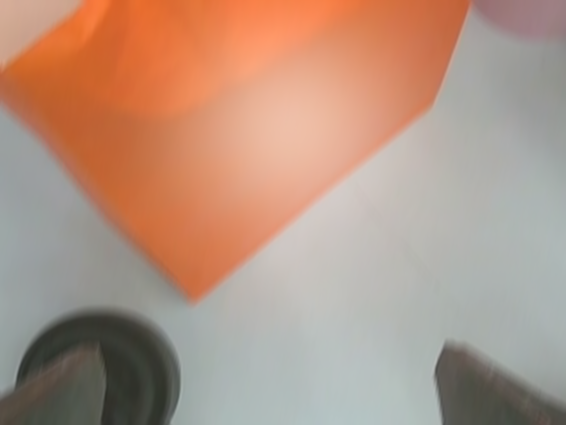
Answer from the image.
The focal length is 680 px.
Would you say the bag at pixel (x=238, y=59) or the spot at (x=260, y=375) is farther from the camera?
spot at (x=260, y=375)
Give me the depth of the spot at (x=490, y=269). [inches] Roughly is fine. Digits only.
17
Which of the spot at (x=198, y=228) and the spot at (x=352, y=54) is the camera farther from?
spot at (x=198, y=228)
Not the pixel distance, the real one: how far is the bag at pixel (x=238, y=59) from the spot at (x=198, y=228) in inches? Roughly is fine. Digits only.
5
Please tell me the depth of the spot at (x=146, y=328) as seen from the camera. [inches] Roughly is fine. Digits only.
15
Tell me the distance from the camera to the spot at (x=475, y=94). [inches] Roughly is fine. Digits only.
18
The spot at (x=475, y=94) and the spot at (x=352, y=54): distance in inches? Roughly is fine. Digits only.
8
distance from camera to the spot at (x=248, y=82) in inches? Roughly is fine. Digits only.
9
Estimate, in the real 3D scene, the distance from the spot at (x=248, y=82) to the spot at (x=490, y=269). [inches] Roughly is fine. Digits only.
10
